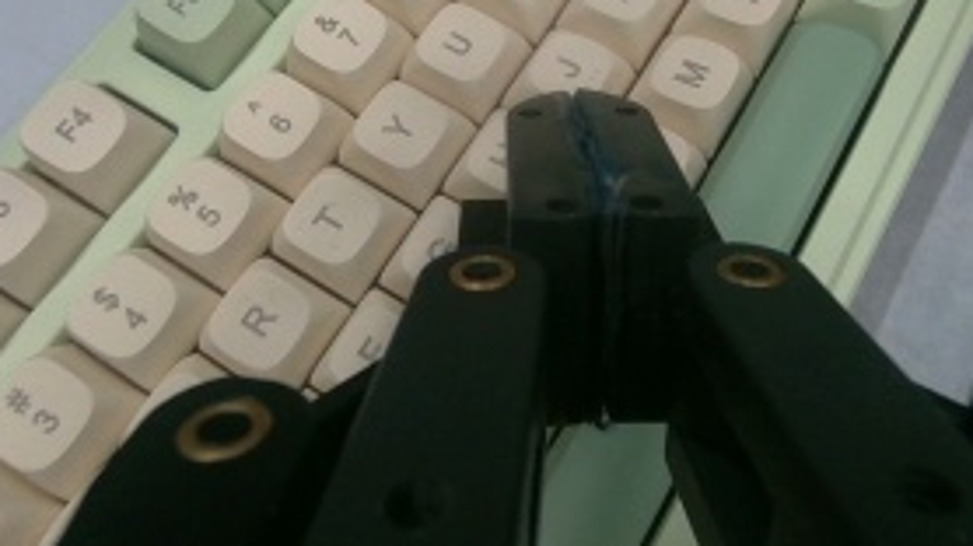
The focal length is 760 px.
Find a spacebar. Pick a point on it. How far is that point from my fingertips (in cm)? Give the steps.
Where the fingertips would meet: at (566, 174), depth ≈ 10.8 cm
Spacebar: at (806, 103), depth ≈ 12.6 cm
Ahead = object depth - fingertip depth = 12.6 - 10.8 = 1.8 cm
Right of the fingertips ≈ 4.1 cm
Down from the fingertips ≈ -1.3 cm
Total distance = √(ahead² + right² + down²) = √(1.8² + 4.1² + (-1.3)²) = 4.7 cm
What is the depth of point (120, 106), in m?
0.13
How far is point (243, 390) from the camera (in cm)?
6.6
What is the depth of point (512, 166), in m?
0.10
